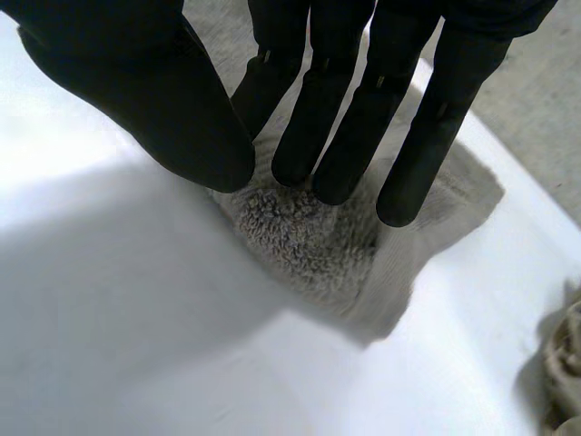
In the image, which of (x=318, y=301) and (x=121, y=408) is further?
(x=318, y=301)

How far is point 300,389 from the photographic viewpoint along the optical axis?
12.4cm

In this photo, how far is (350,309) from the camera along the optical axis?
15.7cm

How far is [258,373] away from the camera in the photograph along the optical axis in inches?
4.69

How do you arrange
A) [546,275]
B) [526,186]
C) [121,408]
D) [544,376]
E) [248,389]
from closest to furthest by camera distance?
[121,408] < [248,389] < [544,376] < [546,275] < [526,186]

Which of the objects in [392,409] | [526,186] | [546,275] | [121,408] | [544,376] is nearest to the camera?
[121,408]

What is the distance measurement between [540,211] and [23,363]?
50.9 centimetres

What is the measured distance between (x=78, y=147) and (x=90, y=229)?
0.034 m

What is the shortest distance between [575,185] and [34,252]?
618 mm

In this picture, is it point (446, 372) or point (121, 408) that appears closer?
point (121, 408)

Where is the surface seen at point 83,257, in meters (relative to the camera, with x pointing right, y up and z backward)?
(-0.063, -0.013, -0.110)

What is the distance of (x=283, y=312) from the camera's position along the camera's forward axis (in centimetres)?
13.8

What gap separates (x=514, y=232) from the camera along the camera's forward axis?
12.89 inches

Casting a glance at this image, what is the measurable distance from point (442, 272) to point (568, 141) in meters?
0.417

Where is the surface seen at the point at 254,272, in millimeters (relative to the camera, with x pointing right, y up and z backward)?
(-13, -22, -141)

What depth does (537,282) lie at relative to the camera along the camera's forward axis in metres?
0.291

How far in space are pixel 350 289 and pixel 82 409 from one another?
10.9 cm

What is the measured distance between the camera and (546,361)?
20.9 centimetres

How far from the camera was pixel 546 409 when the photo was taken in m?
0.194

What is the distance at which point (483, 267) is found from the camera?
25.1 cm

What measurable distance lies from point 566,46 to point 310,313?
535mm

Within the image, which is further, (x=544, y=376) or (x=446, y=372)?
(x=544, y=376)

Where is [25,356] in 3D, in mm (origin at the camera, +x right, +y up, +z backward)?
(-66, -36, -90)
